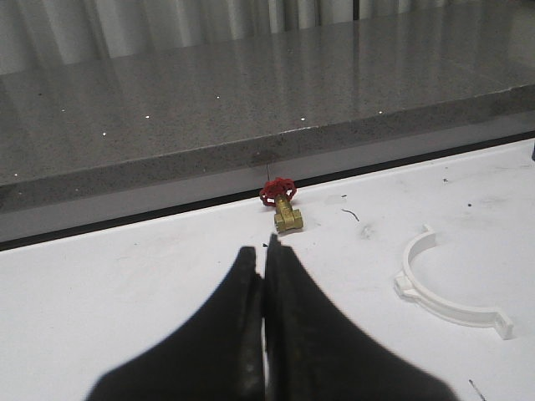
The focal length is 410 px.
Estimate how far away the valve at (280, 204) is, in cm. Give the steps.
Real size: about 7.3 cm
Edge pixels: (275, 178), (285, 230)
Size in pixels = sqrt((285 - 275)^2 + (230 - 178)^2) = 53 px
Depth = focal length * real size / size in pixels = 410 * 7.3 / 53 = 56.5 cm
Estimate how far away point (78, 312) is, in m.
0.452
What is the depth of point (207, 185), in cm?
59.2
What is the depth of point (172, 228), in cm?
56.4
